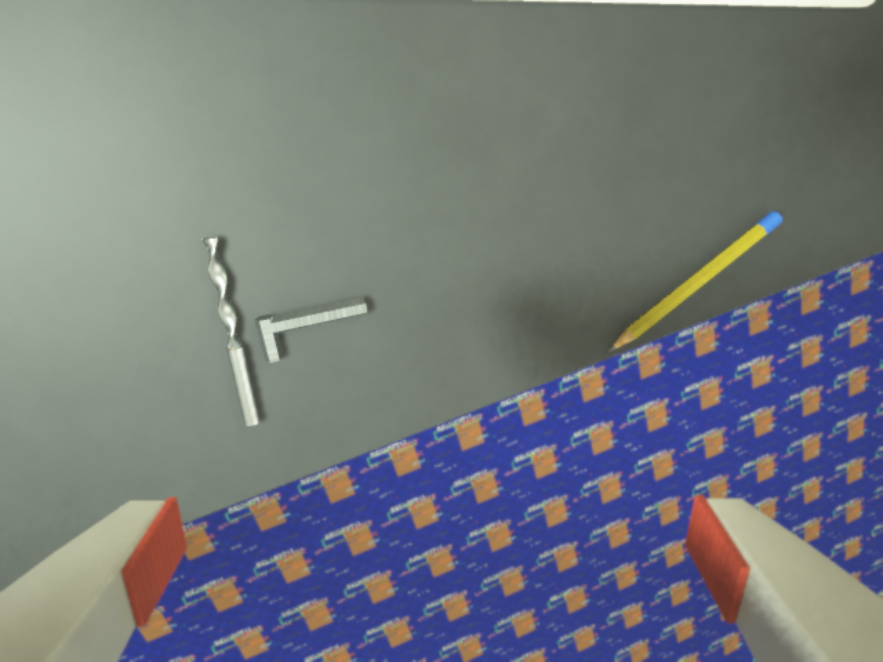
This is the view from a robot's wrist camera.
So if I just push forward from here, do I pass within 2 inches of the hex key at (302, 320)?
Nope
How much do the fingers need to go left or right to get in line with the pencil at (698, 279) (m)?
0.159 metres right
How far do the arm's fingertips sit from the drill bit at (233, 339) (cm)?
20.6 centimetres
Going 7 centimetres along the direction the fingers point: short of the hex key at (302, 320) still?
Yep
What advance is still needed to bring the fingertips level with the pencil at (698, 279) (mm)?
247 millimetres
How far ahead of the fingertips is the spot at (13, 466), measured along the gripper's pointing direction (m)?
0.149 metres
